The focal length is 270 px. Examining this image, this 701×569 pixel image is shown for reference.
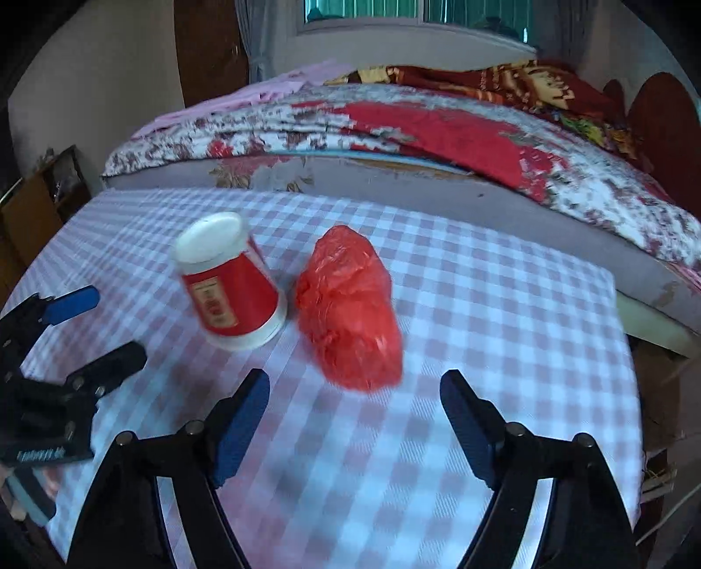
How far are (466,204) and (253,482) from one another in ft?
1.190

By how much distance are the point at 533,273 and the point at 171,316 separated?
344mm

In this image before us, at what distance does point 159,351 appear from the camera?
0.181 meters

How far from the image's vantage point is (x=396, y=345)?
141mm

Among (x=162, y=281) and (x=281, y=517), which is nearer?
(x=281, y=517)

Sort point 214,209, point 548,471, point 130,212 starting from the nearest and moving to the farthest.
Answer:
1. point 548,471
2. point 214,209
3. point 130,212

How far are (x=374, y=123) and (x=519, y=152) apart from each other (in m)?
0.205

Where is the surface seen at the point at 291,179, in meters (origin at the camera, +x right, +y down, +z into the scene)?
(-0.095, -0.190, 0.381)

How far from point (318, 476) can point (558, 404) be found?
6.56 inches

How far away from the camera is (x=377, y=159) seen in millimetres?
320

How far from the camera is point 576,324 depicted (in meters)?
0.180

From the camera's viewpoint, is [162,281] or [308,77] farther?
[308,77]

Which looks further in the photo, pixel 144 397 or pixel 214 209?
pixel 214 209

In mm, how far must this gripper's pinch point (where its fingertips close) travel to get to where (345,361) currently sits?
14

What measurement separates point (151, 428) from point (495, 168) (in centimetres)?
43.8

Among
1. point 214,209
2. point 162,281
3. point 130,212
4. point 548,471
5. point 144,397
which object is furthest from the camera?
point 130,212

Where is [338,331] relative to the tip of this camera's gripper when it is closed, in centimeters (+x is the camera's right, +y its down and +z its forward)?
(-0.8, -2.1, 0.7)

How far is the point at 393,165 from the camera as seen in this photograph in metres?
0.318

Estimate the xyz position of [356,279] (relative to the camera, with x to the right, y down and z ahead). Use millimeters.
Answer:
(2, -11, 140)

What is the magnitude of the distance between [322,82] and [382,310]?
3.667 feet

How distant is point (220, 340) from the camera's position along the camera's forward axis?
17.6cm

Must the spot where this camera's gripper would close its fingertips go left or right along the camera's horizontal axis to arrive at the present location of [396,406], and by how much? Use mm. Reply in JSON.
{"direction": "right", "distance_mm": 25}

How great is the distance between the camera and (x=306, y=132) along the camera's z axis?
1.097ft

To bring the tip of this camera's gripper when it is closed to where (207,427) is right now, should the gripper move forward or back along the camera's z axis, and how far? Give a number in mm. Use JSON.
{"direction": "back", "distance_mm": 62}

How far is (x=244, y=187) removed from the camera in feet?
1.367

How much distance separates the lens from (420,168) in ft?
1.012

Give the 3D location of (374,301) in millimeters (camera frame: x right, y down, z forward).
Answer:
(11, 0, 139)
